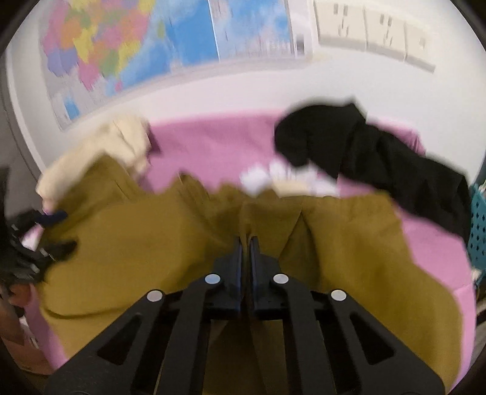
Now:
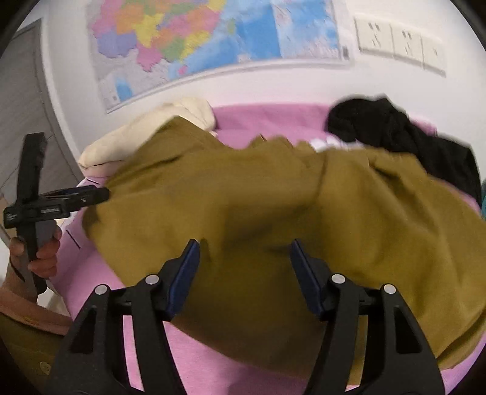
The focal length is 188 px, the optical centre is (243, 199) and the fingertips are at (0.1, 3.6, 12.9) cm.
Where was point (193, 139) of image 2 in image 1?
[113, 184]
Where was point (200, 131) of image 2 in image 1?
[122, 172]
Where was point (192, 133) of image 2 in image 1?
[114, 175]
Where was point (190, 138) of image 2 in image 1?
[111, 182]
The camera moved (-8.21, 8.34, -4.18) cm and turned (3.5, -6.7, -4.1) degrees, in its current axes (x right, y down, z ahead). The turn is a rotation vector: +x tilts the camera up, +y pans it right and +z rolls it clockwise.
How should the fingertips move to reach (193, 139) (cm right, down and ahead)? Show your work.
In image 1: (113, 184)
Lens distortion: noticeable, but triangulation still works here
Without the rotation = (113, 184) rotated by (-3.5, 6.7, 4.1) degrees = (145, 188)
Disparity in y = 188 - 139 = 49 px
Pixels from centre = 188 - 199 = -11 px
Depth = (focal length * move down - pixels from centre * move ahead) / disparity = (188 * 8.34 - (-11) * (-4.18)) / 49 = (1567.92 - 45.98) / 49 = 1521.94 / 49 = 31.1 cm
Right of the camera: about -8.8 cm
Down from the camera: about -10.6 cm
From the fingertips = (right, down, depth) - fingertips = (-8.8, -10.6, 31.1) - (0.1, 3.6, 12.9) = (-8.9, -14.2, 18.2) cm
Would closing now pinch that exact spot? no
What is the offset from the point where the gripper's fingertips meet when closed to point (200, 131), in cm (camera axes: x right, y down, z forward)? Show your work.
In image 1: (122, 172)
Lens distortion: too large to triangulate
Depth: about 32.4 cm
Right of the camera: about -7.9 cm
Down from the camera: about -12.6 cm
From the fingertips = (right, down, depth) - fingertips = (-7.9, -12.6, 32.4) - (0.1, 3.6, 12.9) = (-8.0, -16.2, 19.5) cm
Would closing now pinch that exact spot? no
